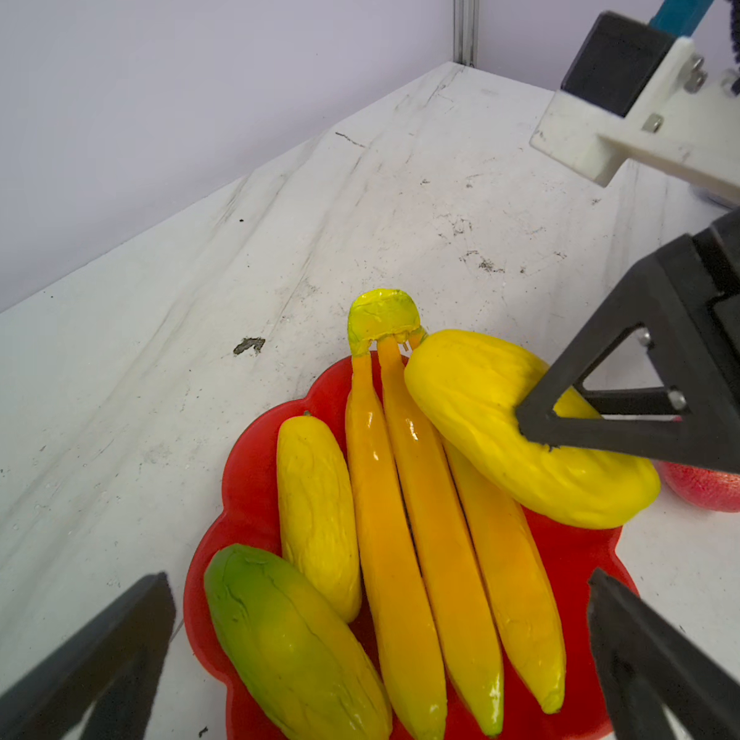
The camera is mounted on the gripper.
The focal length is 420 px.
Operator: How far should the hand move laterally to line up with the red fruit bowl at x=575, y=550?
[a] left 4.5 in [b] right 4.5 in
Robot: b
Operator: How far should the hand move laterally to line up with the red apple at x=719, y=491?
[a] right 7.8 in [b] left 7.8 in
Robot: a
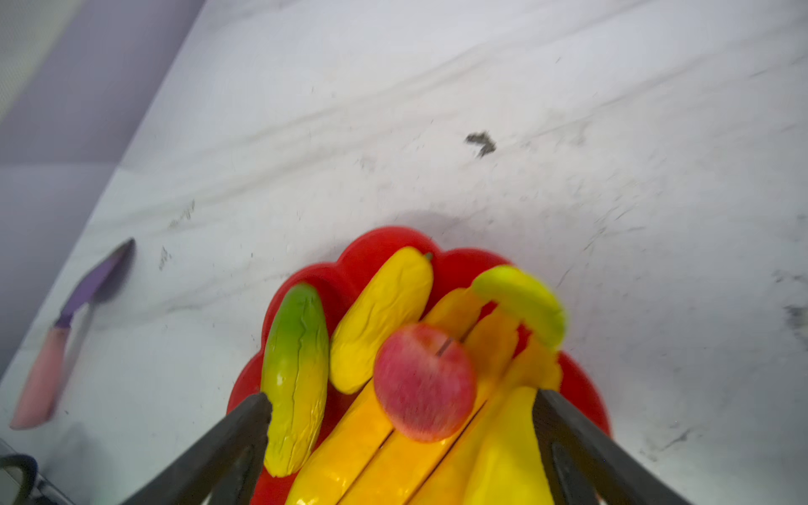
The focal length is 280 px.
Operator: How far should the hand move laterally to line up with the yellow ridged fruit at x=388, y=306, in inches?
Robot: Left 0.2 in.
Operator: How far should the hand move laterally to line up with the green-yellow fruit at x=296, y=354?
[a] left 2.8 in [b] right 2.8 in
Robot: a
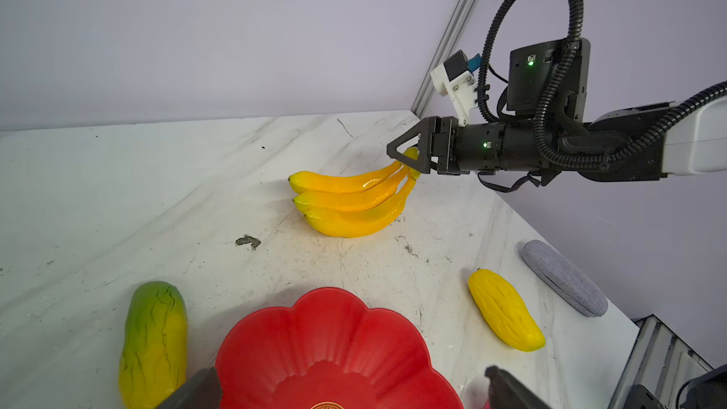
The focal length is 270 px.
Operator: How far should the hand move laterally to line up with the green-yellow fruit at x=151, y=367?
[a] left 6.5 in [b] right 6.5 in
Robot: a
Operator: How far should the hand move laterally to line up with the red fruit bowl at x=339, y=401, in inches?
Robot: Left 0.6 in.
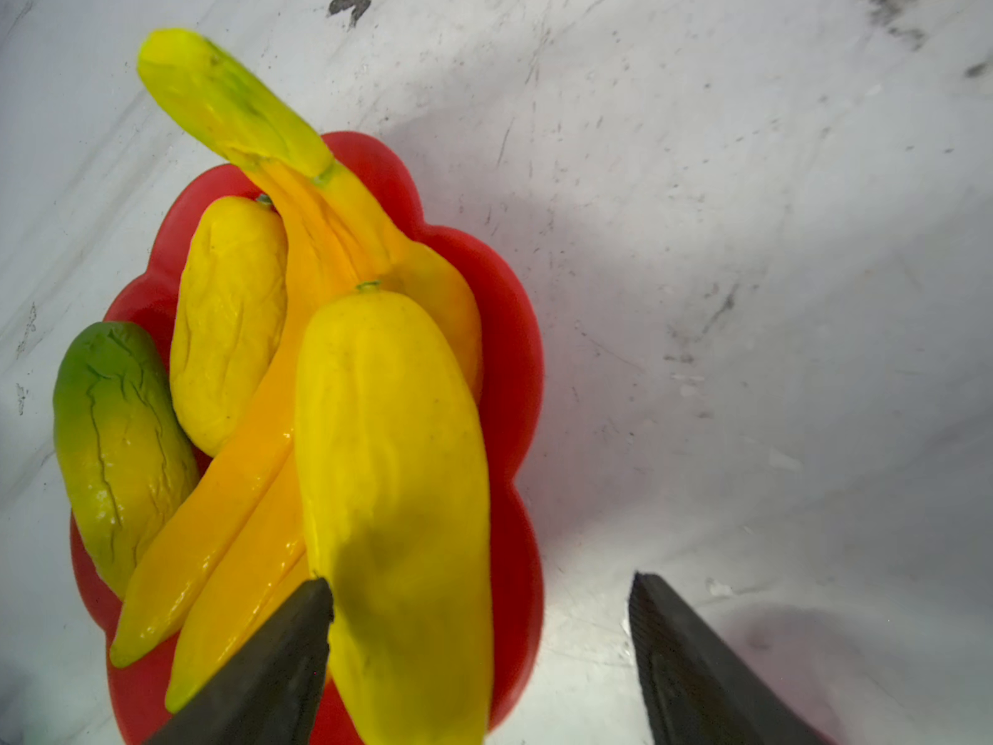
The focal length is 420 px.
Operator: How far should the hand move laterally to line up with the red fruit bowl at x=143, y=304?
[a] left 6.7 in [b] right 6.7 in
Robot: a
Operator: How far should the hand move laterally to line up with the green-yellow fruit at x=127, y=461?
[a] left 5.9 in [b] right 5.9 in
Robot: a
